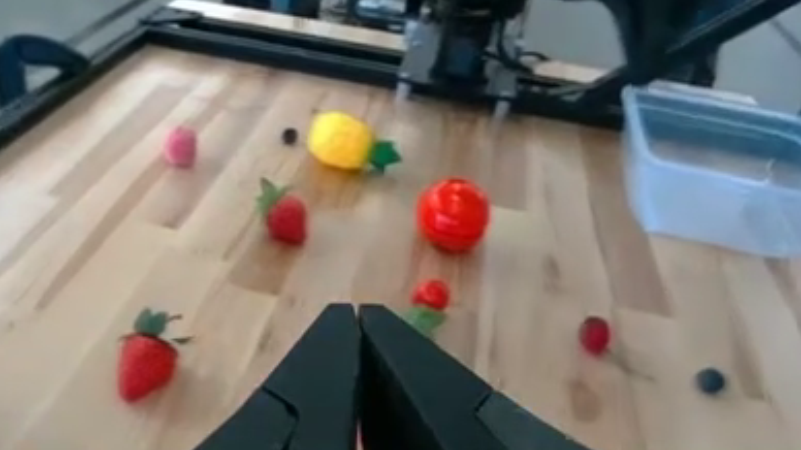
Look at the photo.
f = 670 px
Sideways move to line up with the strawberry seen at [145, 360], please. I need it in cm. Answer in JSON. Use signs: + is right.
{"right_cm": -9.9}
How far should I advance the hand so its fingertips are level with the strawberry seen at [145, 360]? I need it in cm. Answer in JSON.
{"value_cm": 21.9}
